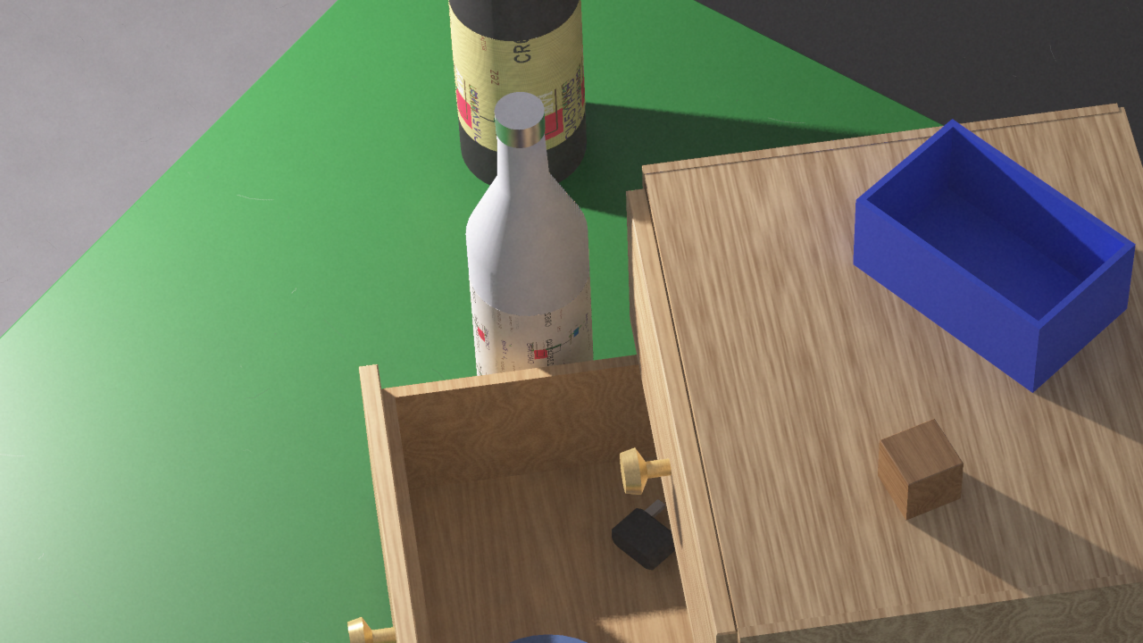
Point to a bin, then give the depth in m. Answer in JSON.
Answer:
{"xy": [993, 254], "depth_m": 2.287}

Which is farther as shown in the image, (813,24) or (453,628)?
(813,24)

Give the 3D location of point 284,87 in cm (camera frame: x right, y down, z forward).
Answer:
(-20.3, -16.5, 276.0)

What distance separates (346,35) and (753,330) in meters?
0.626

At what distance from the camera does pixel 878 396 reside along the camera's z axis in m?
2.230

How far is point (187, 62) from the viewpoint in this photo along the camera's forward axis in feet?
13.062

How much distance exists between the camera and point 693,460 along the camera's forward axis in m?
2.217

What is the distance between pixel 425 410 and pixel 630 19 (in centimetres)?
44.4

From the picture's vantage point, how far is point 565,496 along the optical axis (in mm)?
2524

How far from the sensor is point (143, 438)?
8.447 feet

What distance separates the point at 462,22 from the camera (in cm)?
258.3

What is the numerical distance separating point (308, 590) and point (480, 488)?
0.131 metres

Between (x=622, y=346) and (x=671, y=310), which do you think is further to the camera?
(x=622, y=346)

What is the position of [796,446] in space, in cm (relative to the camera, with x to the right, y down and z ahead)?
(12.7, 7.1, 221.0)

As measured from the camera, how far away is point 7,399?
8.522 feet

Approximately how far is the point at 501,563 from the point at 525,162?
0.935 ft

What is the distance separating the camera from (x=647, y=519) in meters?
2.488

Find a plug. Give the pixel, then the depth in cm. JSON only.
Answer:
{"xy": [645, 537], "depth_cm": 248.0}

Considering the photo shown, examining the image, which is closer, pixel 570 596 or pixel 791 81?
pixel 570 596
